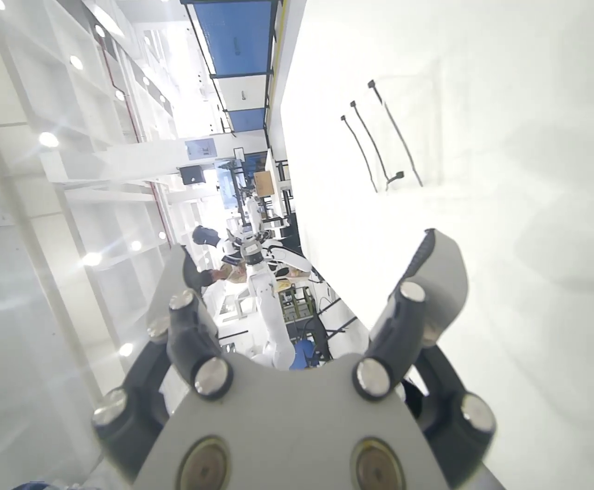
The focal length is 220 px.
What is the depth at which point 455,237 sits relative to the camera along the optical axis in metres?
0.176

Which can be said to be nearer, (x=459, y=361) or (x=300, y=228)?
(x=459, y=361)

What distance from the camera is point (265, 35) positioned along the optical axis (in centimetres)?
278.1

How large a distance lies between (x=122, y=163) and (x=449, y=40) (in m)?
5.828

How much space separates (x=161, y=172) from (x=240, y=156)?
1740 millimetres

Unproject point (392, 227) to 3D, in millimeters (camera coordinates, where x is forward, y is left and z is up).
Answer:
(257, -113, 8)

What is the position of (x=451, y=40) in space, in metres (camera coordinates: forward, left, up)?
(0.149, -0.107, 0.138)

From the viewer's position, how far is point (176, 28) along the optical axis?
181.91 inches

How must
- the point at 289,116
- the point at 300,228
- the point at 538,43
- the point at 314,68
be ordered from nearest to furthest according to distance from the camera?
1. the point at 538,43
2. the point at 314,68
3. the point at 289,116
4. the point at 300,228

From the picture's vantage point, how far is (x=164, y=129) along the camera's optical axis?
522.7 centimetres

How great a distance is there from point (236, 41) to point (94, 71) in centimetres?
330.6

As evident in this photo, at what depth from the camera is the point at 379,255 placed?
30.0 centimetres

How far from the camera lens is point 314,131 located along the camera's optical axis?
1.511 ft

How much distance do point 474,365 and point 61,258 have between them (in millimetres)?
5143

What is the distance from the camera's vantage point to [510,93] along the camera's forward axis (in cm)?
12.2

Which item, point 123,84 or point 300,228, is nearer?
point 300,228

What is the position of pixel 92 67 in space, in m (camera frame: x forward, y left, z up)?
(3.847, 3.953, 3.143)

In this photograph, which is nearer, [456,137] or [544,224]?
[544,224]

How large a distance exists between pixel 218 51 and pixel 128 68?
334.8 centimetres

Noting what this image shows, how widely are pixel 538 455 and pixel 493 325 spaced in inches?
3.52

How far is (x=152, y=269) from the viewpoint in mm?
5179

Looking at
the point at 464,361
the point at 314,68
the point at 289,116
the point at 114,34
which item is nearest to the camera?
the point at 464,361

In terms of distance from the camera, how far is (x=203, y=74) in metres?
4.861
